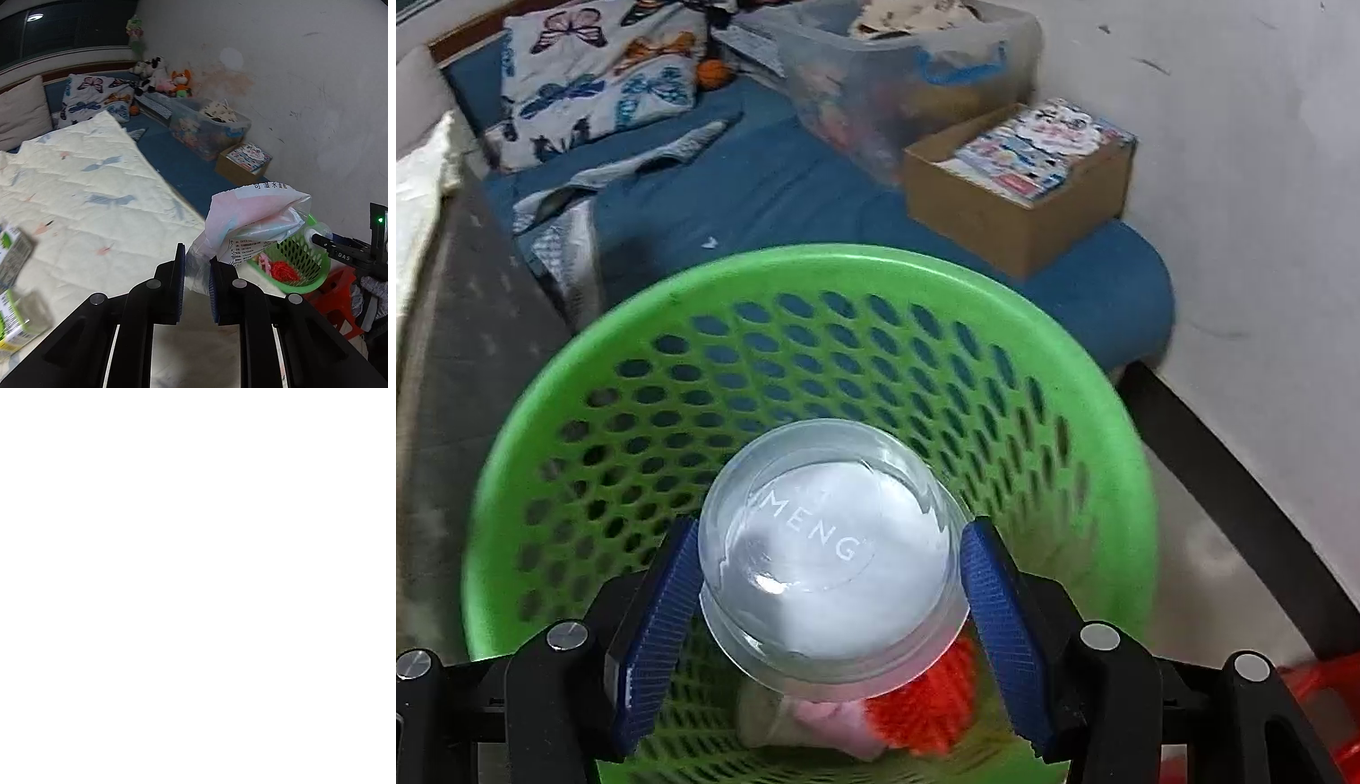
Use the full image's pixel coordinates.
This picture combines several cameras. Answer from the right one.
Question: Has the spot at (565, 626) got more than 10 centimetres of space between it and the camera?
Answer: No.

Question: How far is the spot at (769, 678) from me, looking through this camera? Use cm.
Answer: 11.2 centimetres.

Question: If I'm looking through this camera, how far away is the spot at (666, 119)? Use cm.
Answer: 115.3 centimetres.

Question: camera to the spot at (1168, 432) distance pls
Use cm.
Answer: 83.8 centimetres.

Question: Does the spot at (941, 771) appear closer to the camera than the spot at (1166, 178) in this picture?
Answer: Yes.

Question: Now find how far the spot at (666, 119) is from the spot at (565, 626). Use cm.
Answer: 136.7 centimetres.

